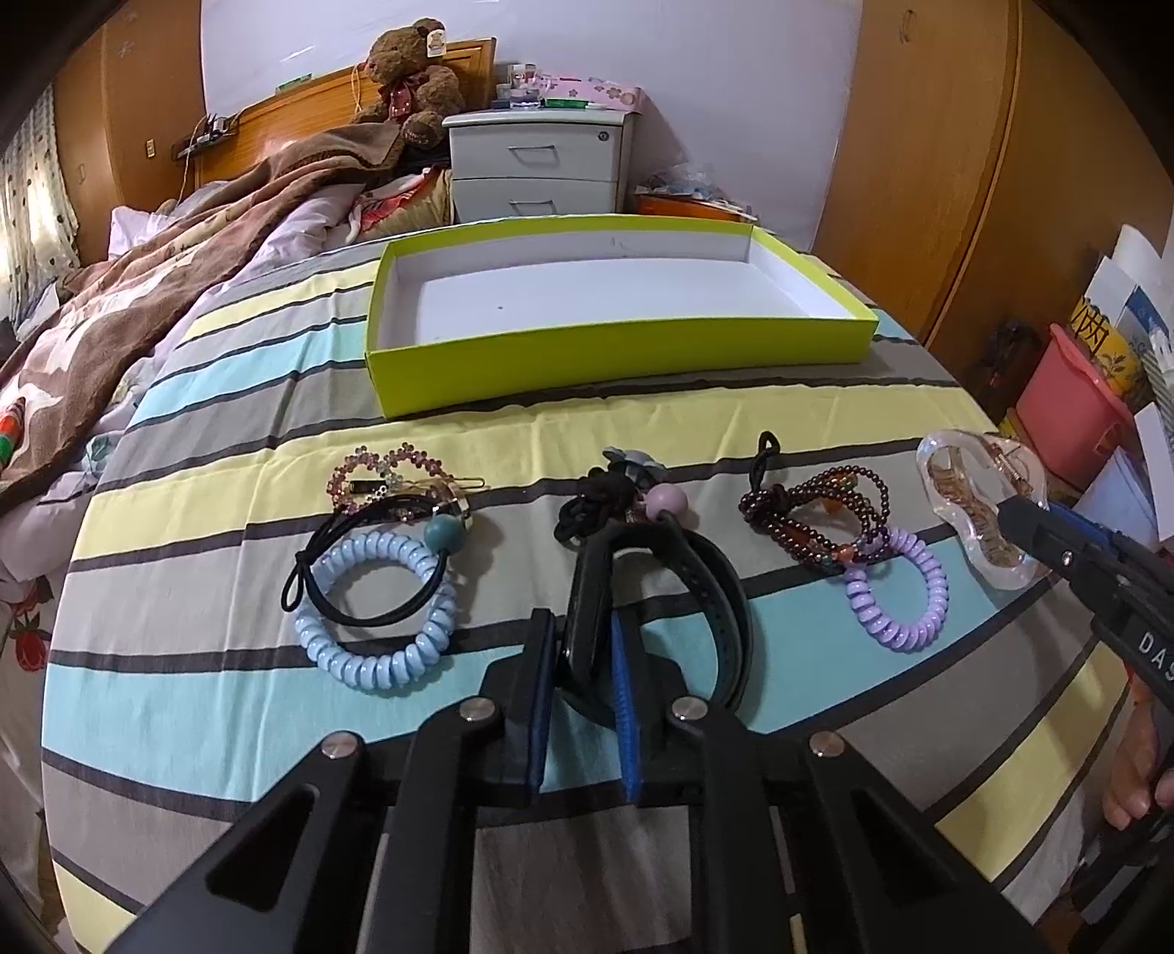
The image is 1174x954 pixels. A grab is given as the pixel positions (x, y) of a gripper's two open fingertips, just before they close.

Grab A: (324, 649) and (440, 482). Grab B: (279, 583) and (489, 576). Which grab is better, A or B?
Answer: B

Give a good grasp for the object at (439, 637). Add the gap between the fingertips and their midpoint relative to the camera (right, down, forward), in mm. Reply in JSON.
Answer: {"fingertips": [[281, 557], [500, 559]], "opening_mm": 81, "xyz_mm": [-65, 18, 136]}

